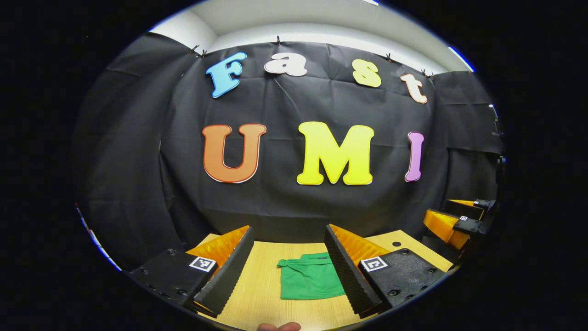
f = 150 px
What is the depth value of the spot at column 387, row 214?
59.4 cm
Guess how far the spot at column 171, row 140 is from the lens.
52.1 cm
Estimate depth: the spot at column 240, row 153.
58.7 cm
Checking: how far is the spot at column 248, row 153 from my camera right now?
58.1 cm
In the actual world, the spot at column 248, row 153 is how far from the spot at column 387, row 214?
73.7 cm
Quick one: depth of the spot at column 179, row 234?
54.0 cm
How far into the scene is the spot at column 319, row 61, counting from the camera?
55.8 cm
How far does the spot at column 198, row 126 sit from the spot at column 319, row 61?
71.2 cm
